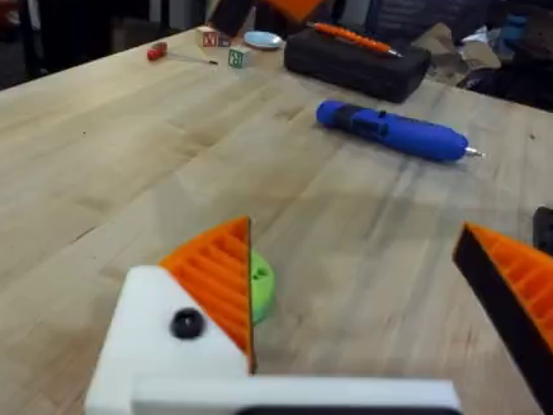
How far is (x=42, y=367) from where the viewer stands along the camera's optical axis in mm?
302

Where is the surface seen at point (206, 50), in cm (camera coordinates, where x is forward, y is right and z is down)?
(89.8, -13.8, -30.7)

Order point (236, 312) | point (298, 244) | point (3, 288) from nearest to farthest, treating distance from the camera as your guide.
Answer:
point (236, 312) < point (3, 288) < point (298, 244)

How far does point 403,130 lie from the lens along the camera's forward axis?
628mm

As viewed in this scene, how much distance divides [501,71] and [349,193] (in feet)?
4.873

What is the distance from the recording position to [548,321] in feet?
0.413

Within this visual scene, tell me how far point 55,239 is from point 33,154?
15.8 cm

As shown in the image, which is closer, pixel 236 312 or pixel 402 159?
pixel 236 312

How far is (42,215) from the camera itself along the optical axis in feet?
1.404

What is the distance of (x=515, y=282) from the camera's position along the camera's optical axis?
139mm

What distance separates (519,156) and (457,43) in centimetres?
112.8

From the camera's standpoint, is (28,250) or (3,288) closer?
(3,288)

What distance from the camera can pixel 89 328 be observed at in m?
0.334

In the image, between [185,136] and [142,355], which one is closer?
[142,355]

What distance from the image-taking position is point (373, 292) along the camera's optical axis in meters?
0.416

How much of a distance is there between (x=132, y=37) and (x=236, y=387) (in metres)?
2.445

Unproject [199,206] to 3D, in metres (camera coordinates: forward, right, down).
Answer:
(0.479, -0.081, -0.001)

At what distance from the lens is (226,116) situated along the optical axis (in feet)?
2.195

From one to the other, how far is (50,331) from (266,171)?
30.7 cm

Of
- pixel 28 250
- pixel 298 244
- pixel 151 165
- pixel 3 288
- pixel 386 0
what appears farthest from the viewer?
pixel 386 0

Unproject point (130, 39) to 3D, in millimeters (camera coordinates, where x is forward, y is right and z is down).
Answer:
(2289, -738, -842)

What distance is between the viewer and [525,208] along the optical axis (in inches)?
22.97

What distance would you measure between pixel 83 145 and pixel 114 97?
150 millimetres
